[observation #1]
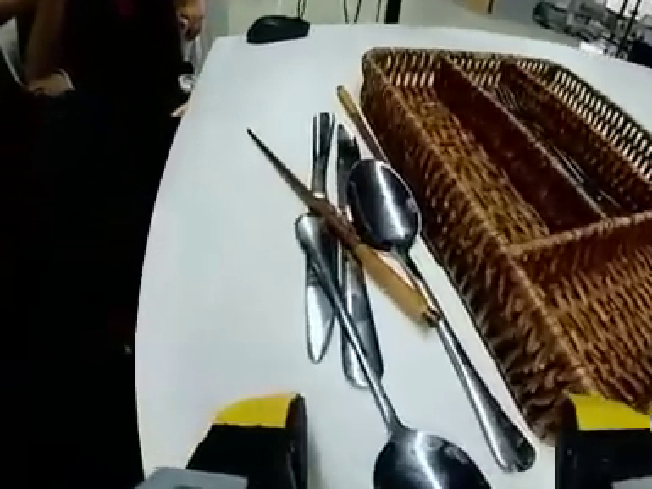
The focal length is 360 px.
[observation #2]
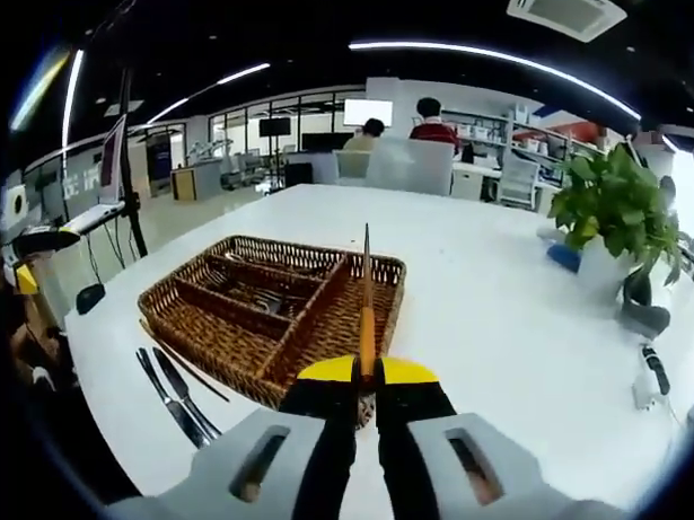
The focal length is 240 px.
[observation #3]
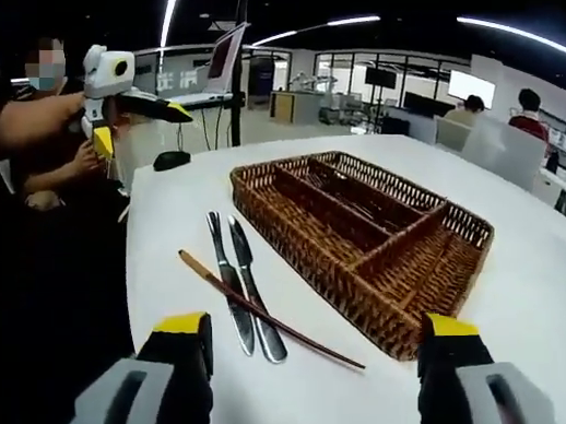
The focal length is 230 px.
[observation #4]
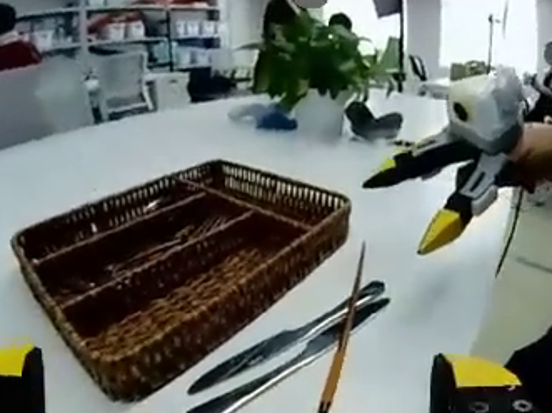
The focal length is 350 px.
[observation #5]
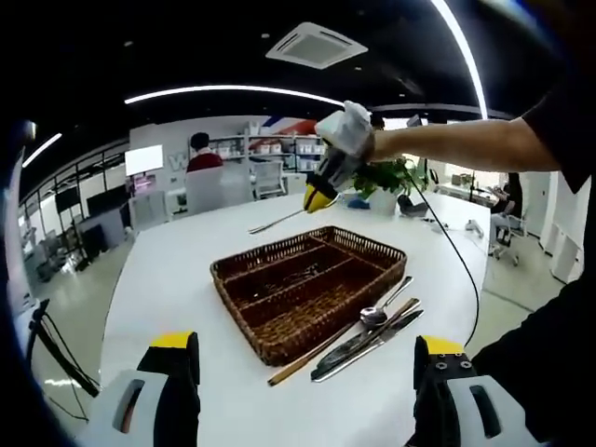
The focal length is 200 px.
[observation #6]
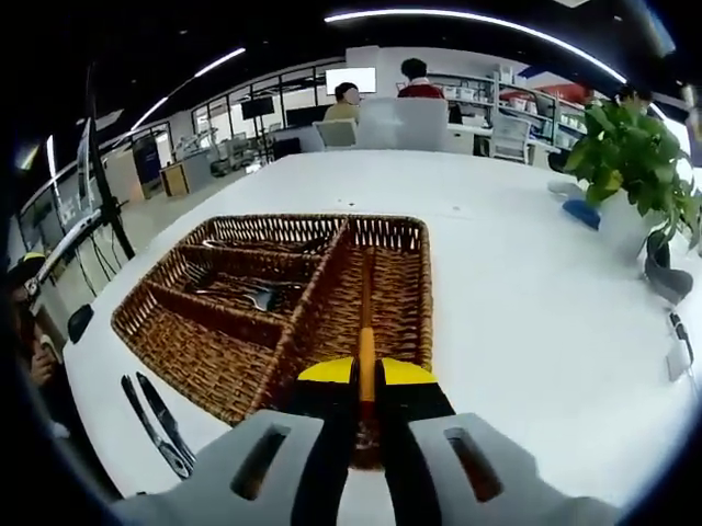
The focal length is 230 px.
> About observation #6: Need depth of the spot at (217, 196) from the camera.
23.9 inches
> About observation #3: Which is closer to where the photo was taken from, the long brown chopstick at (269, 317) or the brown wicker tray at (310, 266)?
the long brown chopstick
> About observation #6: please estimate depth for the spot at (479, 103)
142.1 inches
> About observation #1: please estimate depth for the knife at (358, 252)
8.1 inches
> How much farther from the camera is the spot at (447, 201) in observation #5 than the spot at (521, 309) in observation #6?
41.3 inches
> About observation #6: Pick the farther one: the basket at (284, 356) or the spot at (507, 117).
the spot at (507, 117)
